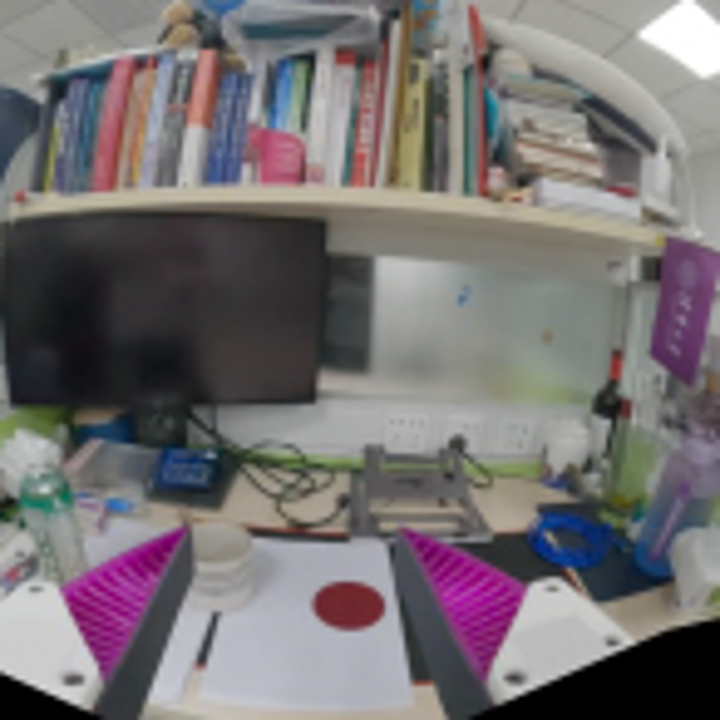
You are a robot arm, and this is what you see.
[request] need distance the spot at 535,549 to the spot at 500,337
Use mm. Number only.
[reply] 412
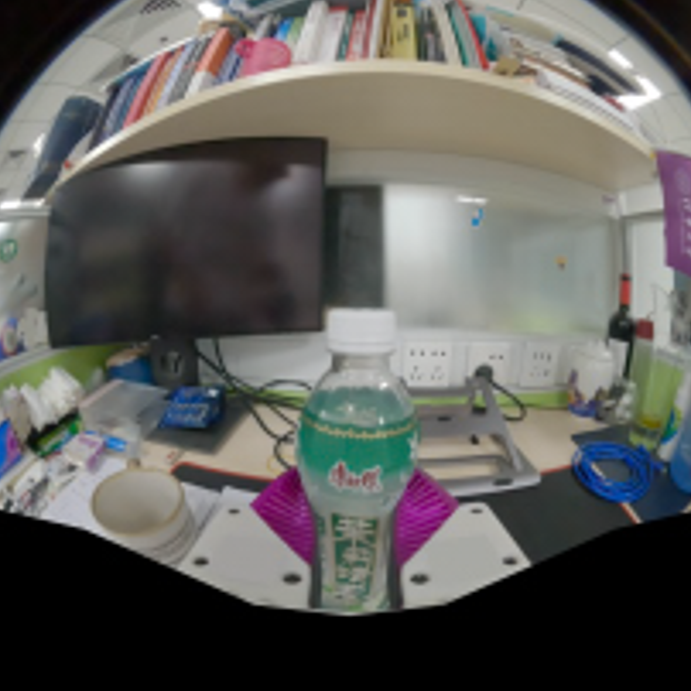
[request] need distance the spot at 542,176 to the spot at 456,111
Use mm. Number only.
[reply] 276
